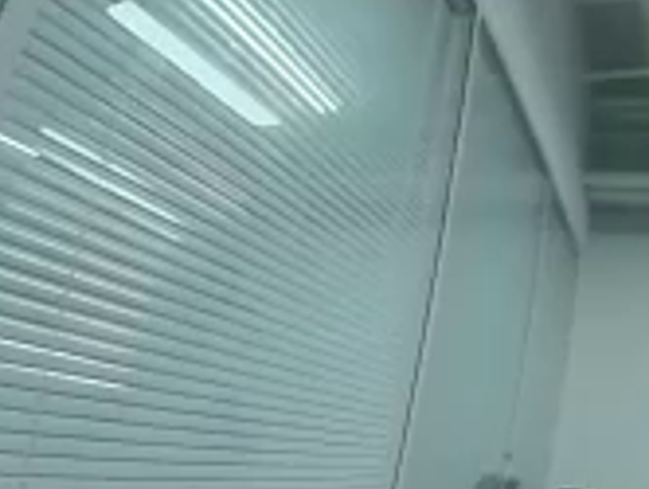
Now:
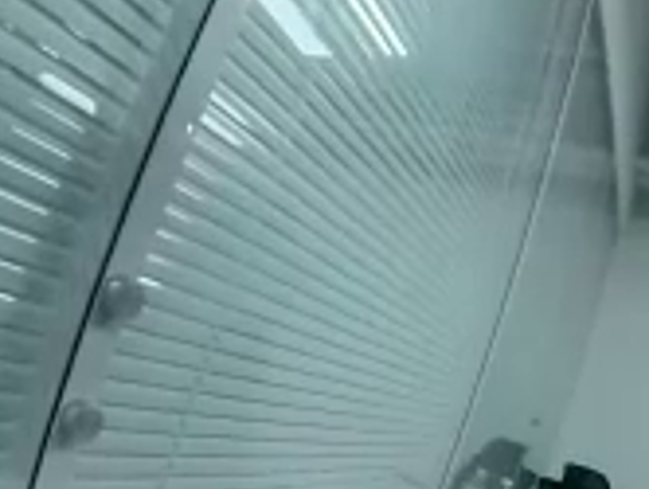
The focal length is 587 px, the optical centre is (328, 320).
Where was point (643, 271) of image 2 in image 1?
[609, 284]
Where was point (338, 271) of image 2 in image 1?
[174, 344]
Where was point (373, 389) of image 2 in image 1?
[253, 450]
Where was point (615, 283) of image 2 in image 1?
[584, 300]
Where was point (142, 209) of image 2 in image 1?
out of view
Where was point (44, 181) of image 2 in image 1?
out of view
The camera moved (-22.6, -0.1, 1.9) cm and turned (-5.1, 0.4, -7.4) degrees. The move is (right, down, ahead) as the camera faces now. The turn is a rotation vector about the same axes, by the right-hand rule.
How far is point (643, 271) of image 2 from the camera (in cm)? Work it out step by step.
Match in image 1: (609, 284)
Lens distortion: too large to triangulate
Estimated depth ≈ 367.3 cm
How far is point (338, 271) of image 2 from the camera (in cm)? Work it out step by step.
Match in image 1: (174, 344)
Lens distortion: small
Without the rotation = (174, 344) rotated by (5.1, -0.4, 7.4) degrees = (171, 271)
Shift in x = 171 - 338 = -167 px
Pixels from centre = 171 - 328 = -157 px
Depth = (focal length * move right - pixels from centre * move ahead) / shift = (587 * (-22.6) - (-157) * 1.9) / (-167) = (-13266.2 - (-298.3)) / (-167) = -12967.9 / (-167) = 77.7 cm
